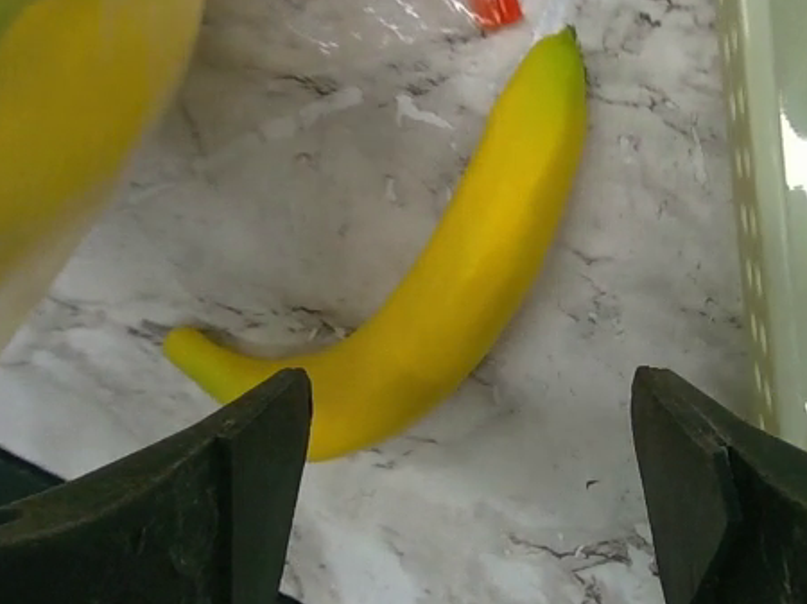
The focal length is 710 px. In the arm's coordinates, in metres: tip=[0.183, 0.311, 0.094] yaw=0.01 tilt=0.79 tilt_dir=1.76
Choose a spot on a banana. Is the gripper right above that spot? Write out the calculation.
Banana: at (406, 359)
Where the gripper would land: (522, 327)
Error right in the picture: about -0.027 m
Error up in the picture: about -0.004 m
Picture right, in the arm's axes = (cos(yaw), sin(yaw)) = (cos(0.01), sin(0.01)) = (1.000, 0.010)
Picture up, in the arm's axes = (-sin(yaw), cos(yaw)) = (-0.010, 1.000)
Move = error right * picture right + error up * picture up = -0.027 * (1.000, 0.010) + (-0.004) * (-0.010, 1.000) = (-0.027, -0.004) m
Goal = tip + move = (0.183, 0.311) + (-0.027, -0.004) = (0.156, 0.307) m
Length of the move = sqrt((-0.027)^2 + (-0.004)^2) = 0.027 m
Lined up (within 0.02 m)? 0.027 >= 0.02, so no
